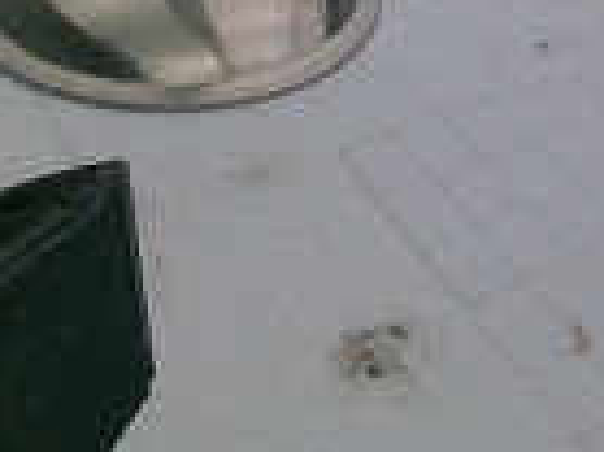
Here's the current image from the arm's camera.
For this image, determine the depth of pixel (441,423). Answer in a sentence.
From the viewpoint of this photo, pixel (441,423) is 0.233 m away.
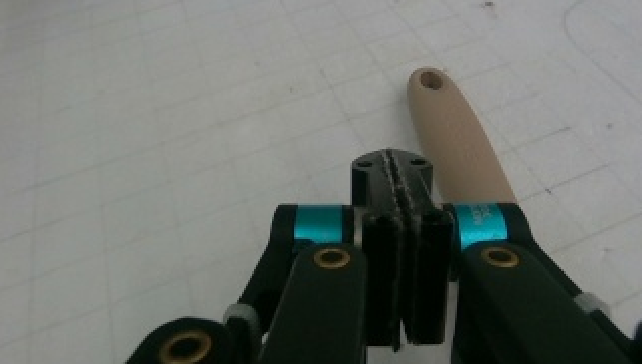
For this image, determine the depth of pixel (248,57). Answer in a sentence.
From the viewpoint of this photo, pixel (248,57) is 0.200 m away.
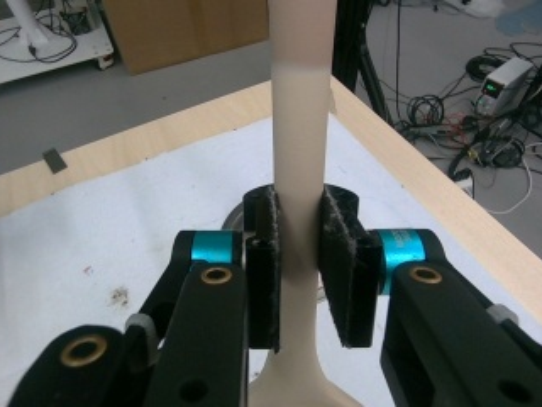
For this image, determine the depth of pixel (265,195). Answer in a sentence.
From the viewpoint of this photo, pixel (265,195) is 0.103 m away.
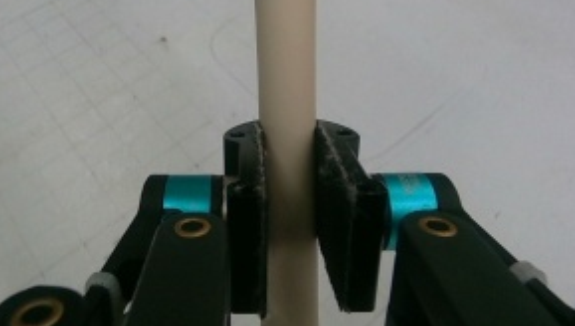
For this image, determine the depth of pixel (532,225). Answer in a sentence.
From the viewpoint of this photo, pixel (532,225) is 0.222 m away.
